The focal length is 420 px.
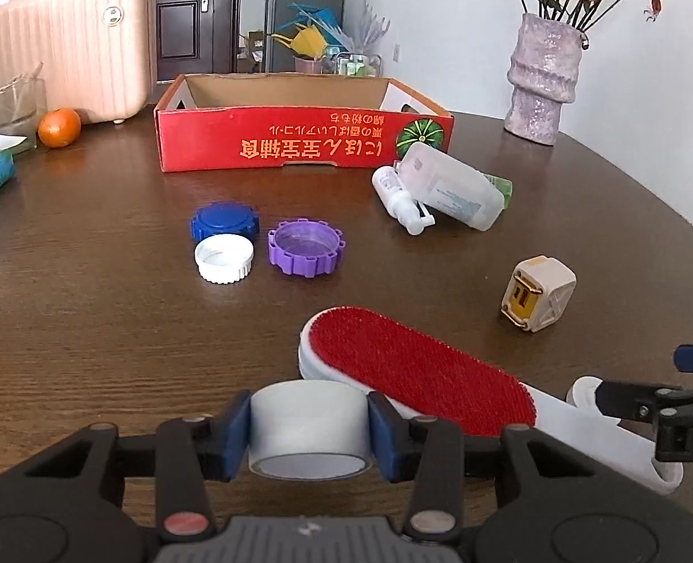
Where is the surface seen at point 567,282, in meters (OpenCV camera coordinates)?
(0.154, -0.001, 0.265)

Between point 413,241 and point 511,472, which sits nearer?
point 511,472

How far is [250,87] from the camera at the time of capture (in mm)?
580

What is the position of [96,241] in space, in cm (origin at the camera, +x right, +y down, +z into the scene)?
(-20.4, -3.4, 30.3)

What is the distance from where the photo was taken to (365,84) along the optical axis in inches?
24.38

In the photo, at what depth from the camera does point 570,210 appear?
0.473 meters

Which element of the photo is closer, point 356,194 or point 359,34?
point 356,194

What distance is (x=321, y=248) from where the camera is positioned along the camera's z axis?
29.7 centimetres

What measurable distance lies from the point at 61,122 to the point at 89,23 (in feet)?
0.505

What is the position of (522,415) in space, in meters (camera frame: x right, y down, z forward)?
(0.087, 0.065, 0.187)

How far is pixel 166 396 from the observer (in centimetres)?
20.2

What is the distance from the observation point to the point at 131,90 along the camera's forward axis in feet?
1.712

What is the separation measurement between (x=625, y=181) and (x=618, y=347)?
0.539 m

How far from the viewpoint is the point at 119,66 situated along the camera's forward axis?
492mm

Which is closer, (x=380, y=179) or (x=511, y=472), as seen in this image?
(x=511, y=472)

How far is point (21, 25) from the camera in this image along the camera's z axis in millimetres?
387

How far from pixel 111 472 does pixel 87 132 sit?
0.615 meters

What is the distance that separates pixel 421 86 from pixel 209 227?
1.616 m

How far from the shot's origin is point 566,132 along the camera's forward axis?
88.2 cm

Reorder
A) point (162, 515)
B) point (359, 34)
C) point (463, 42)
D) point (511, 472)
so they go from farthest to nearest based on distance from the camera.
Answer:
point (359, 34), point (463, 42), point (511, 472), point (162, 515)

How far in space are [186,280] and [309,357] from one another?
124 mm

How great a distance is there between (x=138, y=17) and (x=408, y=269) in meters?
0.518

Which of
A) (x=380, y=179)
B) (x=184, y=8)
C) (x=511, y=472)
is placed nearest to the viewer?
(x=511, y=472)
